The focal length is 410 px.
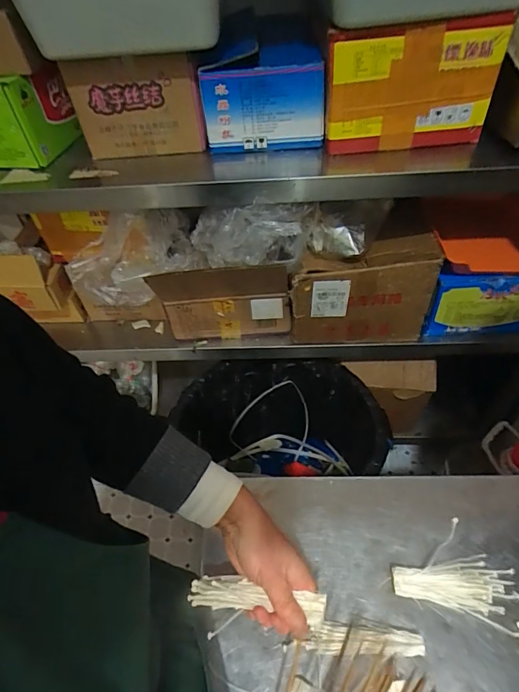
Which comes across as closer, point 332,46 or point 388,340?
point 332,46

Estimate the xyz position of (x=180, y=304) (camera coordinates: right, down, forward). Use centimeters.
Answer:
(-18.5, -9.7, 95.6)

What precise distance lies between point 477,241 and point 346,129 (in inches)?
17.67

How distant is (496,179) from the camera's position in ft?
2.359

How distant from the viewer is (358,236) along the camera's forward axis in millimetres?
832

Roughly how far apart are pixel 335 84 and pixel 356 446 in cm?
84.1

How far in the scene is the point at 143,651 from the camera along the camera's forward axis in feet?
0.932

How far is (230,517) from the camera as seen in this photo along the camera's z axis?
43.0 centimetres

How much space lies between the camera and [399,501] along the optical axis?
575 mm

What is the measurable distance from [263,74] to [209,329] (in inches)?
21.78

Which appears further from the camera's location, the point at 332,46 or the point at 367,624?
the point at 332,46

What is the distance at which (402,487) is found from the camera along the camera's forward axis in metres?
0.584

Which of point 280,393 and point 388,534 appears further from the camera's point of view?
point 280,393

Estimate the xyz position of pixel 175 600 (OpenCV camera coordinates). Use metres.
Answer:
(-0.085, 0.259, 0.414)

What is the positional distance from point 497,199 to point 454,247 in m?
0.126

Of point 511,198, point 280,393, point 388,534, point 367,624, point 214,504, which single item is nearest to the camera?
point 214,504

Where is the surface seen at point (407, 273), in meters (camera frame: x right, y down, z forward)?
(0.304, -0.150, 0.837)

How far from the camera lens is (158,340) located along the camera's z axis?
1.051 metres

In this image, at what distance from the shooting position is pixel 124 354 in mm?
1073

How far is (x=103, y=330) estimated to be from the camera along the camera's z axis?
111.6 cm

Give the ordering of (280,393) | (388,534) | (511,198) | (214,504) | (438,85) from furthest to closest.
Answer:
(280,393), (511,198), (438,85), (388,534), (214,504)

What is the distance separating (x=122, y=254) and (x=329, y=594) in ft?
2.438

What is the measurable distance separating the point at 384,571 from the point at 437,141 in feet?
2.314
